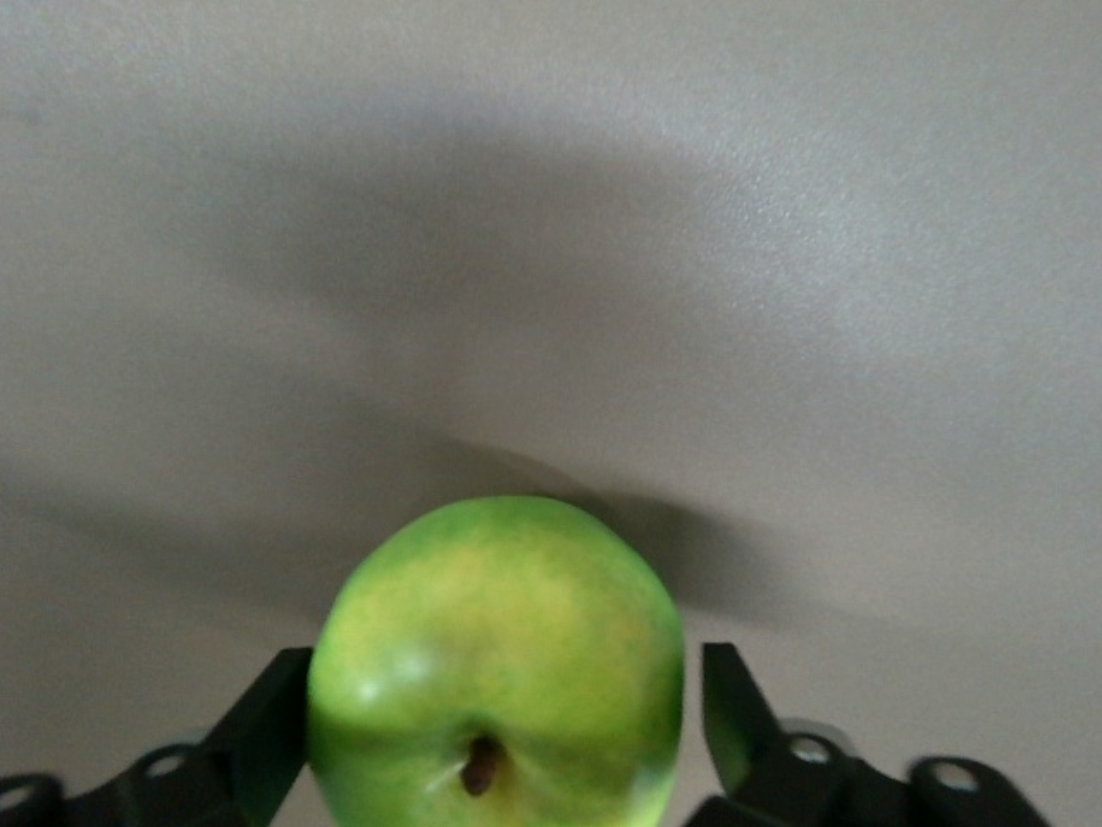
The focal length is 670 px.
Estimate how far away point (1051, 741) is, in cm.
18.1
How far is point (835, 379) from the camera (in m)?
0.16
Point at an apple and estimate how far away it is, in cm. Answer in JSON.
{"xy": [500, 662], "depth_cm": 11.9}
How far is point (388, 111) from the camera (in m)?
0.15
